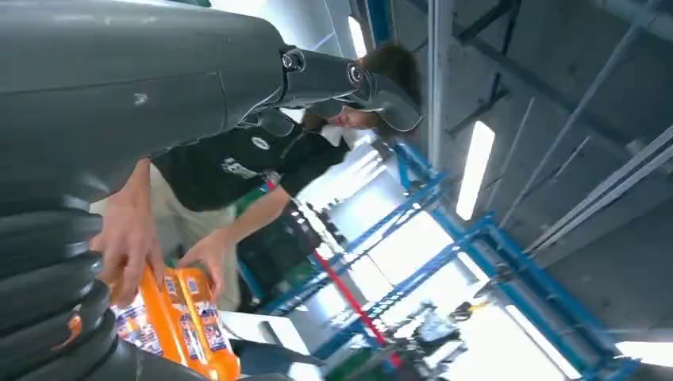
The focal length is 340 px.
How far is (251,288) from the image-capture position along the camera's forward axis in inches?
74.69

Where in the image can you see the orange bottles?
[186, 321]
